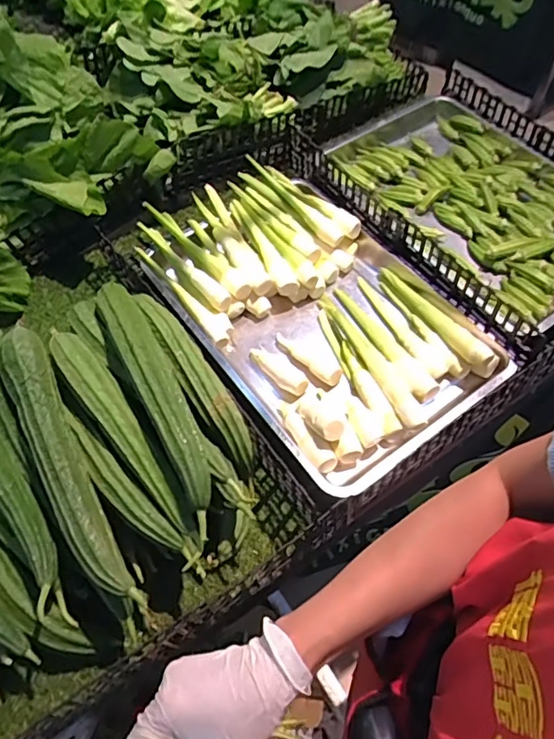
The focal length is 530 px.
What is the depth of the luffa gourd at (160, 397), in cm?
70.0
